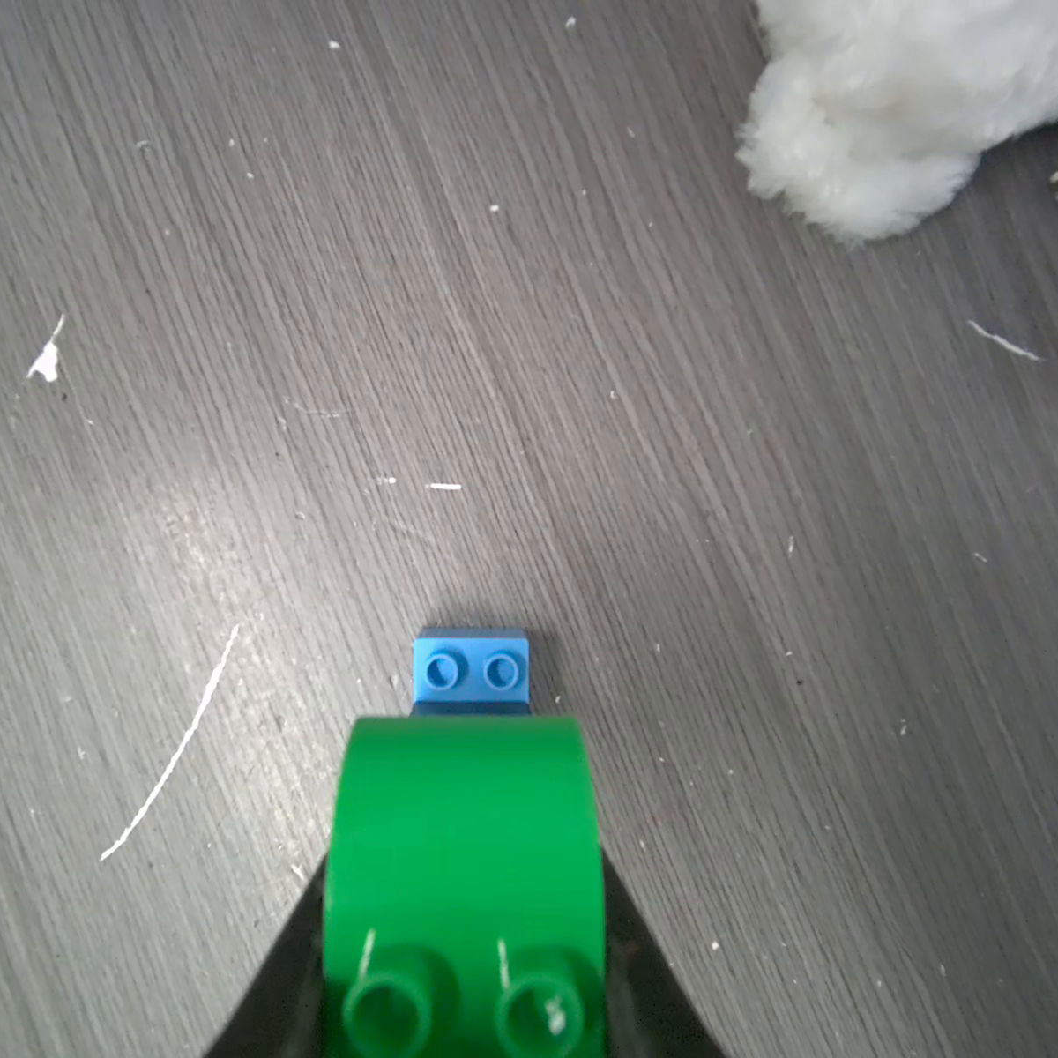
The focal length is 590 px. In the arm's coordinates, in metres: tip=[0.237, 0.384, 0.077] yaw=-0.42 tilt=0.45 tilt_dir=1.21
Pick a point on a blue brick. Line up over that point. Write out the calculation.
Blue brick: pixel (470, 671)
Where the gripper would land: (480, 871)
Offset right in the picture: about -0.005 m
Offset up in the picture: about 0.015 m
Picture right, in the arm's axes = (cos(yaw), sin(yaw)) = (cos(-0.42), sin(-0.42)) = (0.913, -0.408)
Picture up, in the arm's axes = (-sin(yaw), cos(yaw)) = (0.408, 0.913)
Move = offset right * picture right + offset up * picture up = -0.005 * (0.913, -0.408) + 0.015 * (0.408, 0.913) = (0.002, 0.016) m
Goal = tip + move = (0.237, 0.384) + (0.002, 0.016) = (0.239, 0.400) m
Length of the move = sqrt(0.002^2 + 0.016^2) = 0.016 m
Lined up before moving (within 0.02 m)? 0.016 < 0.02, so yes
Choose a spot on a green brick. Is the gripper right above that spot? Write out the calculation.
Green brick: pixel (467, 823)
Where the gripper would land: (480, 871)
Offset right in the picture: about -0.001 m
Offset up in the picture: about 0.018 m
Picture right, in the arm's axes = (cos(yaw), sin(yaw)) = (cos(-0.42), sin(-0.42)) = (0.913, -0.408)
Picture up, in the arm's axes = (-sin(yaw), cos(yaw)) = (0.408, 0.913)
Move = offset right * picture right + offset up * picture up = -0.001 * (0.913, -0.408) + 0.018 * (0.408, 0.913) = (0.006, 0.017) m
Goal = tip + move = (0.237, 0.384) + (0.006, 0.017) = (0.243, 0.401) m
Length of the move = sqrt(0.006^2 + 0.017^2) = 0.018 m
Lined up (within 0.02 m)? 0.018 < 0.02, so yes
